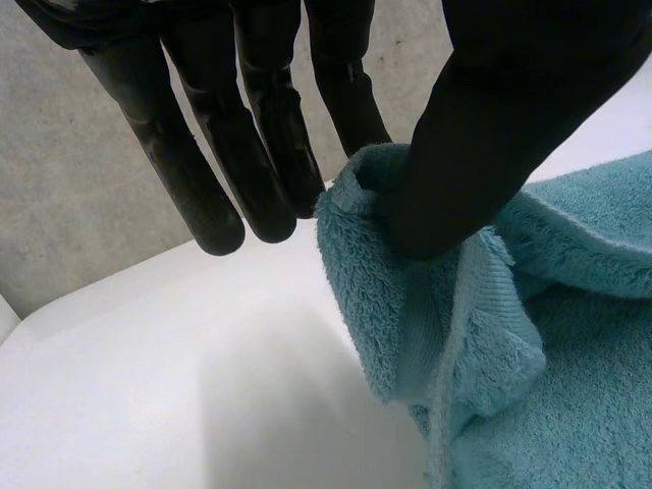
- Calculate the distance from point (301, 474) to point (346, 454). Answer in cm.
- 2.4 cm.
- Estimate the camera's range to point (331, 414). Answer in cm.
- 22.8 cm.
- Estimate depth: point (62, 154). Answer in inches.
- 21.6 in.
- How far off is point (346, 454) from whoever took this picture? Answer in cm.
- 20.1 cm.
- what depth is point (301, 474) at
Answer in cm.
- 19.7 cm.
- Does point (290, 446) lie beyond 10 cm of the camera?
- Yes.
